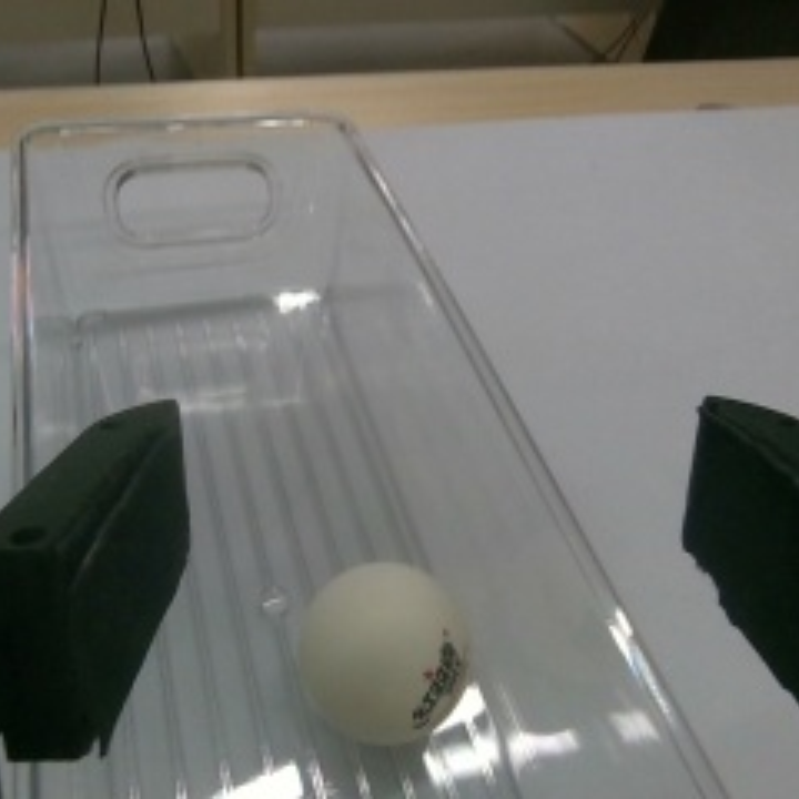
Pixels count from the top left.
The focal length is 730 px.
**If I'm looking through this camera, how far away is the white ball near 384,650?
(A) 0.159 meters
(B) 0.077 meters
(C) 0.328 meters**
(A)

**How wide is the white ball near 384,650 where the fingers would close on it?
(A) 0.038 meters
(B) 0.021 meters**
(A)

